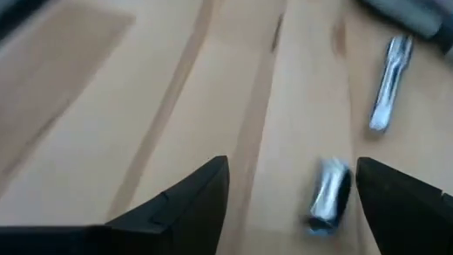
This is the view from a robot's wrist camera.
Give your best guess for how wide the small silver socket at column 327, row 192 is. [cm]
About 1.3cm.
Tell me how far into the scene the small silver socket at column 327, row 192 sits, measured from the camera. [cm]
It's about 10.8cm away.
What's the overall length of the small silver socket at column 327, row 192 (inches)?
1.2in or so.
